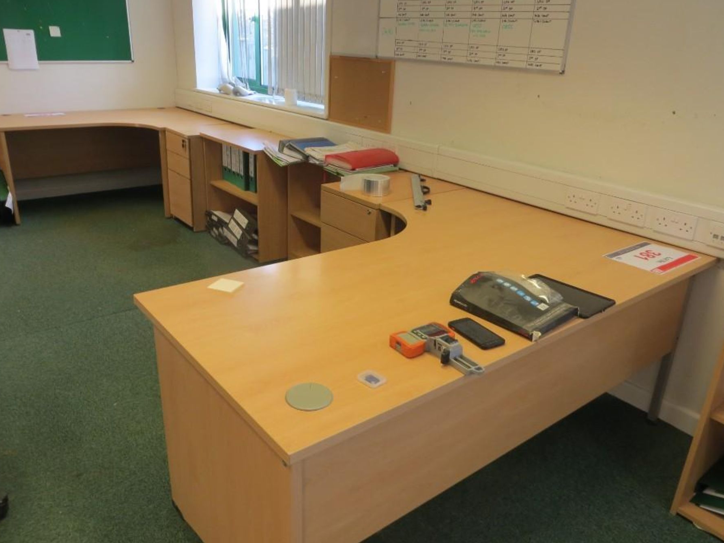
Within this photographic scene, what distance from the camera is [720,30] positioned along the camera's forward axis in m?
1.86

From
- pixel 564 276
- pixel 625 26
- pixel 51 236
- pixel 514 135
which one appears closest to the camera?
pixel 564 276

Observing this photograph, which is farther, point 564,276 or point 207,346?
point 564,276

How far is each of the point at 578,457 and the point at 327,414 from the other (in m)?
1.41

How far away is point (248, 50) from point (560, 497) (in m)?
4.00

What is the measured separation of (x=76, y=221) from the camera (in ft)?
14.5

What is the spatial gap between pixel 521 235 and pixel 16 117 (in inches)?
162

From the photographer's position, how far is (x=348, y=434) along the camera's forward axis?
41.7 inches

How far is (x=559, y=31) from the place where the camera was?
7.49 feet

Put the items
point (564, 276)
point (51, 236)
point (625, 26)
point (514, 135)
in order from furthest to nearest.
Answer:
point (51, 236), point (514, 135), point (625, 26), point (564, 276)

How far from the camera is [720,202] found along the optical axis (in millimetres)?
1978

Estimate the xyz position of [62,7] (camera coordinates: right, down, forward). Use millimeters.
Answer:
(-2331, -2056, 4479)

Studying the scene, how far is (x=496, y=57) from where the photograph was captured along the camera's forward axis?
255 cm

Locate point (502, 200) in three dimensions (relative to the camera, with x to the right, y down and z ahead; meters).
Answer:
(0.63, -0.32, 2.60)

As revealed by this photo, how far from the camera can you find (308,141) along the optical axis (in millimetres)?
3424

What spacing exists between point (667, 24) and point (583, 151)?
53 centimetres

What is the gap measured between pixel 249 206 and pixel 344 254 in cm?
248

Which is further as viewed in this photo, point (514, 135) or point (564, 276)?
point (514, 135)

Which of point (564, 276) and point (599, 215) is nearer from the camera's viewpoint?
point (564, 276)

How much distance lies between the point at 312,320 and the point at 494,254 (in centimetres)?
76

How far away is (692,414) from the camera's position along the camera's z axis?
7.40 feet

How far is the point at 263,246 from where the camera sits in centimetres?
367

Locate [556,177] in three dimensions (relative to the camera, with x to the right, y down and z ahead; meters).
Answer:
(0.80, -0.39, 2.38)
